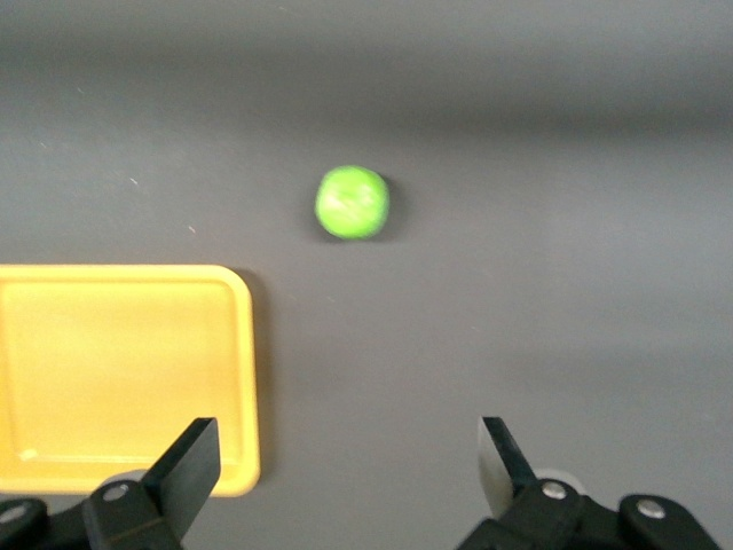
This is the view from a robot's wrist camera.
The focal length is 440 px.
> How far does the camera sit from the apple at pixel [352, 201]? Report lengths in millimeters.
415 millimeters.
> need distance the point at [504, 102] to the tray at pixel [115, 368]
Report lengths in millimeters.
528 millimeters.
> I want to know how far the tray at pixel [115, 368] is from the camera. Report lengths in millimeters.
514 millimeters.
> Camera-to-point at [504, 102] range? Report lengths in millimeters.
460 millimeters.
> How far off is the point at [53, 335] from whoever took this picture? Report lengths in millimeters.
510 millimeters.
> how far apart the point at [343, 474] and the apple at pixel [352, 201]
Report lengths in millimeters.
328 millimeters.
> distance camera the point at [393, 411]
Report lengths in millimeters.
514 millimeters.
